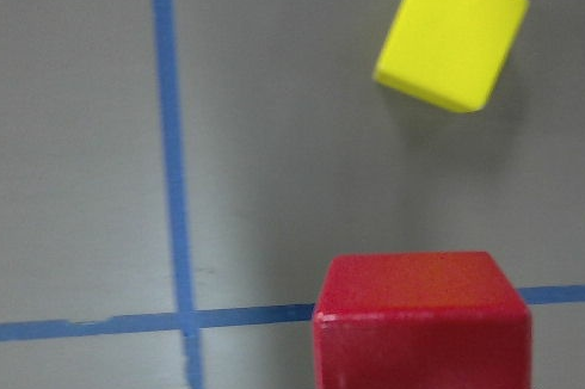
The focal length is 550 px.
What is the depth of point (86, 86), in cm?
27.7
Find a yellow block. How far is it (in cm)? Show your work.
Pixel: (457, 22)
Endpoints: (395, 16), (504, 61)
Apparent span = √((504 − 395)² + (61 − 16)²) = 118 px
Real span ≈ 5.1 cm
Depth = focal length × real span / apparent span = 550 × 5.1 / 118 = 23.8 cm
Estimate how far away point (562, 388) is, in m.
0.315
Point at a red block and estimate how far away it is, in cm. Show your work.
Pixel: (423, 334)
Endpoints: (317, 378), (529, 373)
Apparent span = √((529 − 317)² + (378 − 373)²) = 212 px
Real span ≈ 4.9 cm
Depth = focal length × real span / apparent span = 550 × 4.9 / 212 = 12.7 cm
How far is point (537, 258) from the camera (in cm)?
30.2
